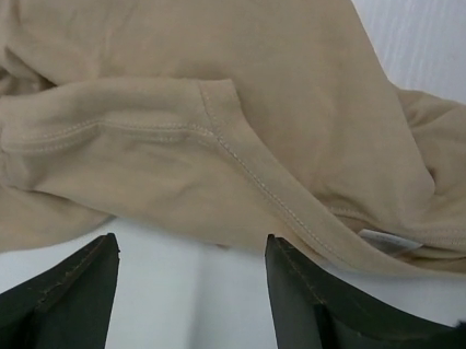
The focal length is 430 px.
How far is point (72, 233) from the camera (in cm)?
28.3
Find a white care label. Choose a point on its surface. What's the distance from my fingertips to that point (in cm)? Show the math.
Where the fingertips would meet: pixel (190, 245), depth ≈ 14.9 cm
White care label: pixel (394, 245), depth ≈ 21.5 cm
Forward = object depth − fingertip depth = 21.5 − 14.9 = 6.6 cm
Right of the fingertips ≈ 10.0 cm
Down from the fingertips ≈ 0.8 cm
Distance = √(forward² + right² + down²) = √(6.6² + 10.0² + 0.8²) = 12.0 cm
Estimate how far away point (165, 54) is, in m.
0.219
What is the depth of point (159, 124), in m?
0.219
